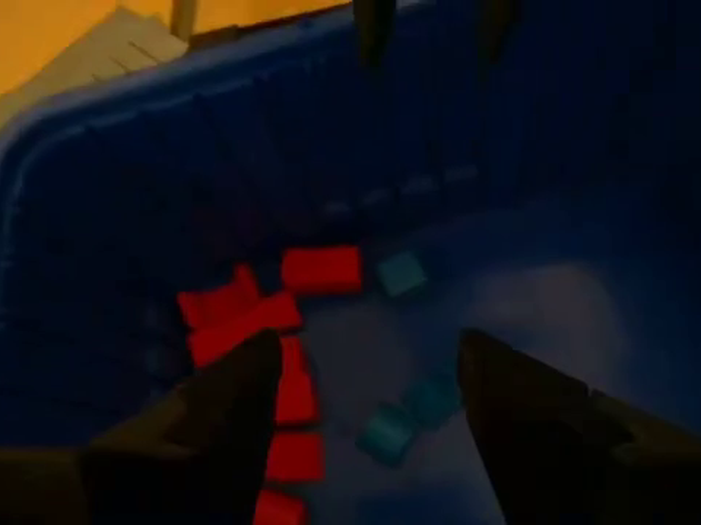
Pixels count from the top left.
If image x increased to the left instead, would the x of the blue block seen at (431,401) minus the x of the red block seen at (320,270) be positive or negative? negative
Should an alarm that triggers when the blue block seen at (431,401) is left of the gripper in the camera view stay silent? yes
